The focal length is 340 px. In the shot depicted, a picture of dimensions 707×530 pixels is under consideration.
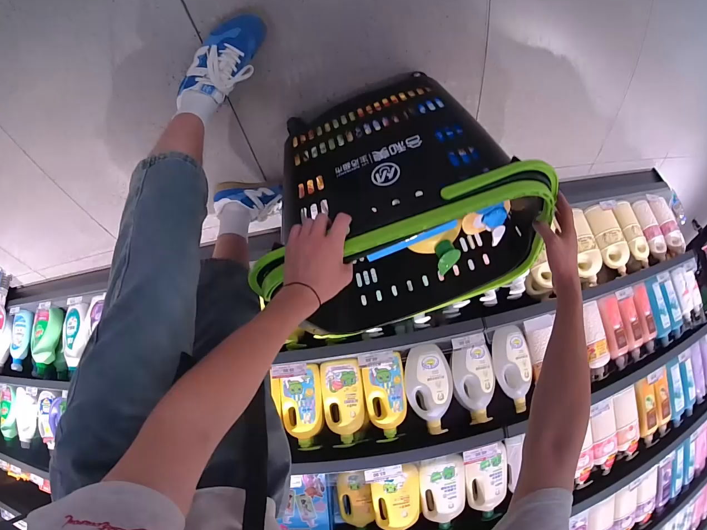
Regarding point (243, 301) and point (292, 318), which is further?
point (243, 301)

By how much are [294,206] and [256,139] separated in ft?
1.029

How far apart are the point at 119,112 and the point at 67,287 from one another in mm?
964

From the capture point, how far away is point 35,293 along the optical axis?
1090 millimetres

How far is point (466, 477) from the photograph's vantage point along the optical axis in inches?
30.73

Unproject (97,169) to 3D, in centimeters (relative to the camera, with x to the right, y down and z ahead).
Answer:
(-69.6, -27.1, 72.6)

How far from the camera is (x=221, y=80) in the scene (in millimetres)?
526

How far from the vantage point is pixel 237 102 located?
26.77 inches

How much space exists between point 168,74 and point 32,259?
1.104m

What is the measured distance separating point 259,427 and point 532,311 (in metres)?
0.910

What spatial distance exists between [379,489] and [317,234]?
2.402ft

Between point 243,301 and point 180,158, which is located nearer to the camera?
point 180,158

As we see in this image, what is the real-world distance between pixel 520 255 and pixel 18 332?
1.974 metres

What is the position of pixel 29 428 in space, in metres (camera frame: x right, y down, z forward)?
(-1.301, 0.728, 0.811)

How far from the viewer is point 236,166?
0.836 meters

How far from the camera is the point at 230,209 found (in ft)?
2.798

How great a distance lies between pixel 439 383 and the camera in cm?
89.0

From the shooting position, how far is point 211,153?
785mm

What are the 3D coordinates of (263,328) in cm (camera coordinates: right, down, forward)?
(-9.9, 7.2, 36.9)

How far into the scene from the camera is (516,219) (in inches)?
25.29

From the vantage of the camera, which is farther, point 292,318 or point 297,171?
point 297,171
